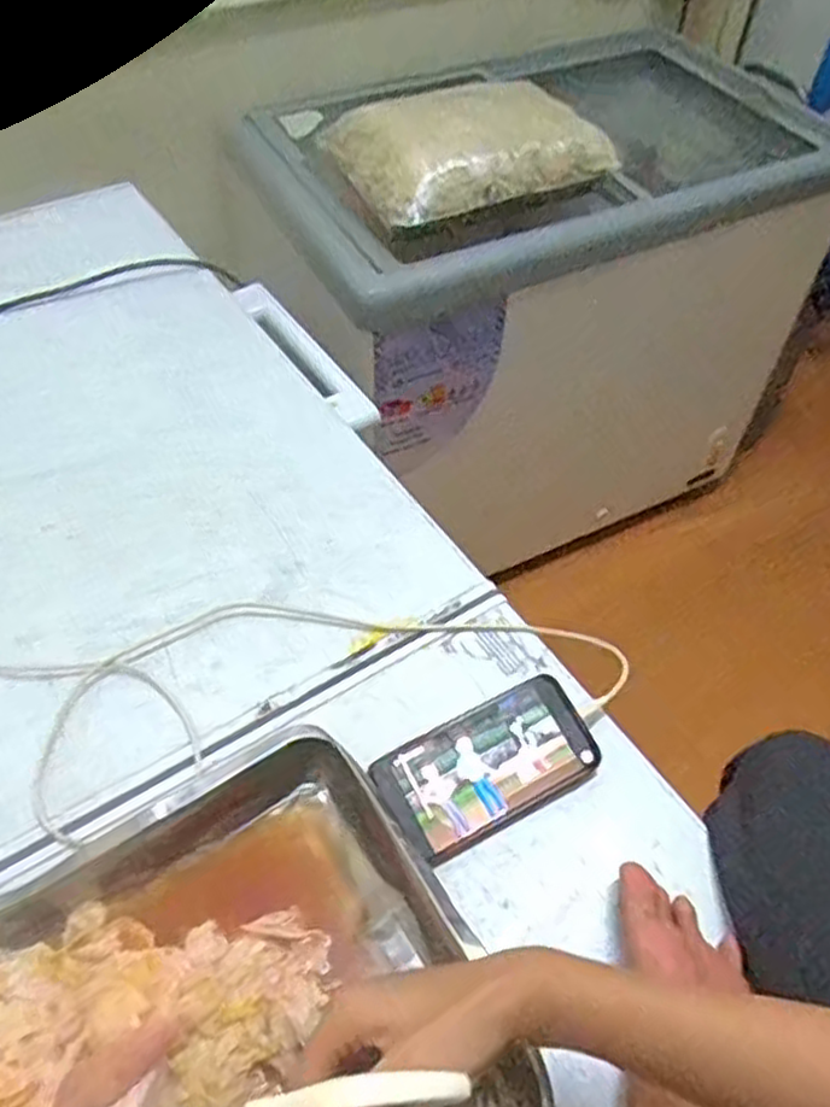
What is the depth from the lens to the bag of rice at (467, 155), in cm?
118.8
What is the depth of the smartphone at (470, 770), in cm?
61.1
